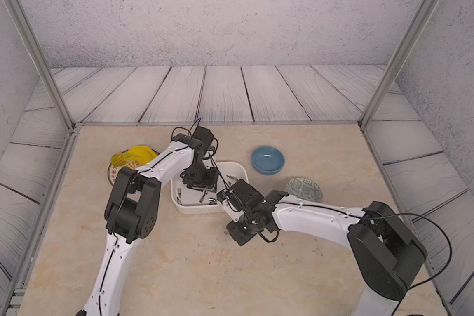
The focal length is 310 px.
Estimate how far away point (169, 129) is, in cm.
122.7
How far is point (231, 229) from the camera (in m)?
0.813
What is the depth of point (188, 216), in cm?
97.4
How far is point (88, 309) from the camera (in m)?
0.648
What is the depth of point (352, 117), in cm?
125.6
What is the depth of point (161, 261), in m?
0.883
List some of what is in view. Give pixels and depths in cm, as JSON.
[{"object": "blue bowl", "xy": [268, 161], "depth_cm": 109.2}]
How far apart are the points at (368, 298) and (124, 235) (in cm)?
46.9
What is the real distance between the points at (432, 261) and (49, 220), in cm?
116.9
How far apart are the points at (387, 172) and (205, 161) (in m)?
0.690
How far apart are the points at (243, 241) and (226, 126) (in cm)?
54.0
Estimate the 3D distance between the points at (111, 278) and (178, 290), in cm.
26.0
